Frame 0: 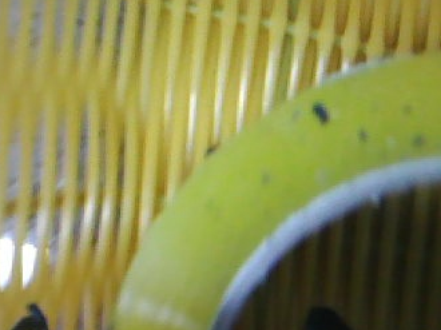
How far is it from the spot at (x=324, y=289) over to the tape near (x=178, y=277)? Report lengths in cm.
6.0
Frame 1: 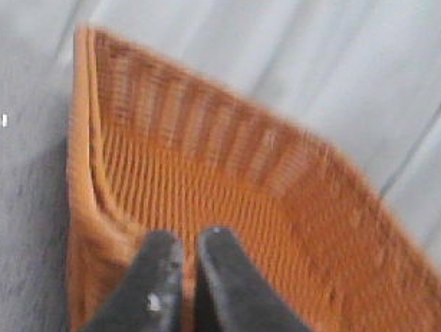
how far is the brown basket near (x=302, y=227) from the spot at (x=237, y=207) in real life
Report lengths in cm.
5.0
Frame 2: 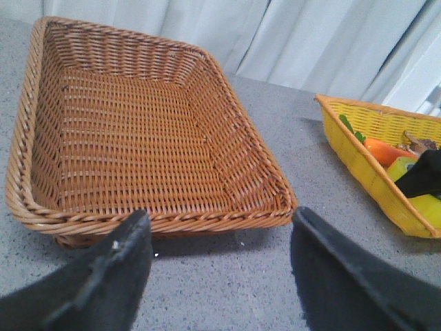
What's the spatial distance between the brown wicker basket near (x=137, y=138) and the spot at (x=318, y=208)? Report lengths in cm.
24.4
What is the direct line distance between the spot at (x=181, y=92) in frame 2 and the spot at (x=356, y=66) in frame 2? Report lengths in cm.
43.7
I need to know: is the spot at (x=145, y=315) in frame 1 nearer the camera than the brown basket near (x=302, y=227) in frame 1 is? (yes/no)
Yes
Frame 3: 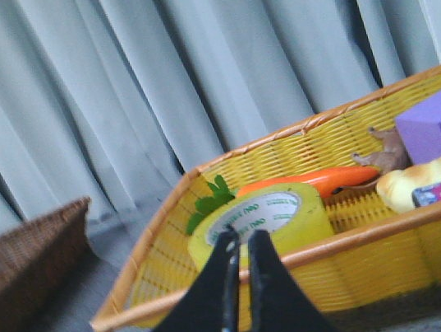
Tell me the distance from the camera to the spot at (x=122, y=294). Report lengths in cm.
29.7
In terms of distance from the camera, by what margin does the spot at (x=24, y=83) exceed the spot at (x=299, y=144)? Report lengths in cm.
22.3
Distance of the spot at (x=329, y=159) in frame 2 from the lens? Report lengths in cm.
54.9
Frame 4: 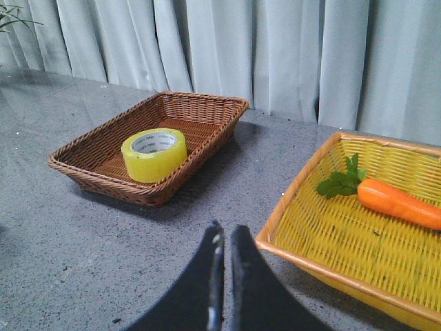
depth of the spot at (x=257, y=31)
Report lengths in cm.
73.1
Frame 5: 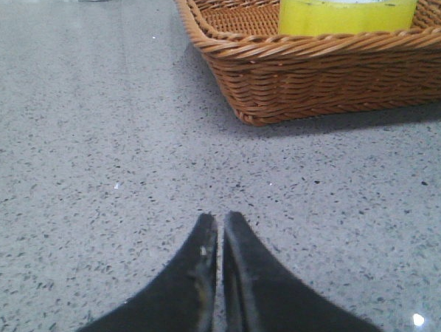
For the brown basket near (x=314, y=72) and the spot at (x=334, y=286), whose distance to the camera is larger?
brown basket near (x=314, y=72)
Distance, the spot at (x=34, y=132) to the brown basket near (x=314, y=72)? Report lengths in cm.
19.3
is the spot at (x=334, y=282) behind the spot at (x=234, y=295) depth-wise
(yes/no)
Yes
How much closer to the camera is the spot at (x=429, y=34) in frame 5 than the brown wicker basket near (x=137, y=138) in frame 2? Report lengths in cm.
18.8
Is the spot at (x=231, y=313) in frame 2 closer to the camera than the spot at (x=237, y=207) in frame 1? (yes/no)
Yes
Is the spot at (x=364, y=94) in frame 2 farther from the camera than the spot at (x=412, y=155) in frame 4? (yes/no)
Yes
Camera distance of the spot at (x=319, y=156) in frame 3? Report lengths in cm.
46.7
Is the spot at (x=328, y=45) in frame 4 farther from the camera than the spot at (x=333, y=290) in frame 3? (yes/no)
Yes
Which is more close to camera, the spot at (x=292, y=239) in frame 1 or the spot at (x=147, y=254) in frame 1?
spot at (x=147, y=254) in frame 1
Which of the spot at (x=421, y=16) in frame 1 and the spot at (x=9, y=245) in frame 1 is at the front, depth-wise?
spot at (x=9, y=245) in frame 1
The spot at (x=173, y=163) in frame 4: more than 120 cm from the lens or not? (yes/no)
No
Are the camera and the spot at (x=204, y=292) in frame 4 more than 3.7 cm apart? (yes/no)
Yes
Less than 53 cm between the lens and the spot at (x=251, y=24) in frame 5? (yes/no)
Yes
